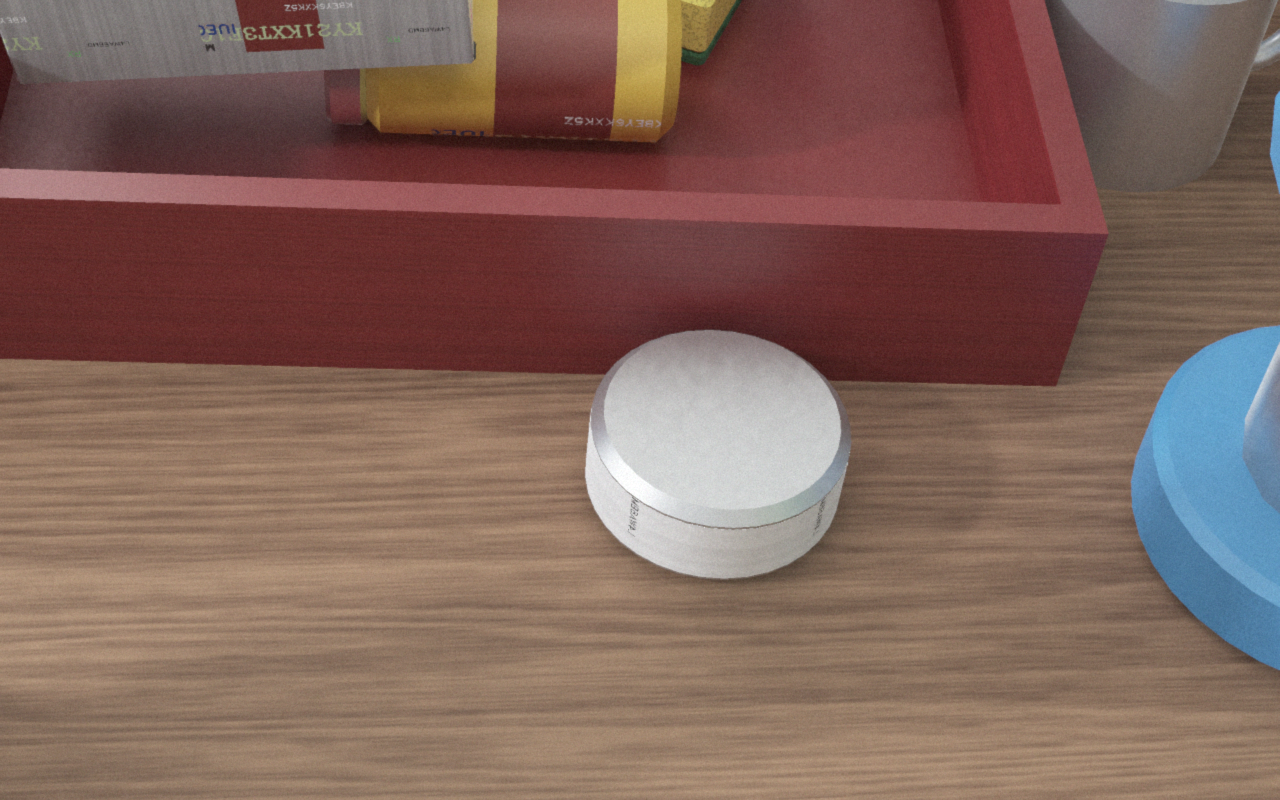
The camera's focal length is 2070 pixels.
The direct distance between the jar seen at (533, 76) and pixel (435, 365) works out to 0.117 meters.
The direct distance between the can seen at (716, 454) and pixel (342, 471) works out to 0.126 meters.
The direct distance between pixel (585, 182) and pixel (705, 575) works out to 0.190 meters.
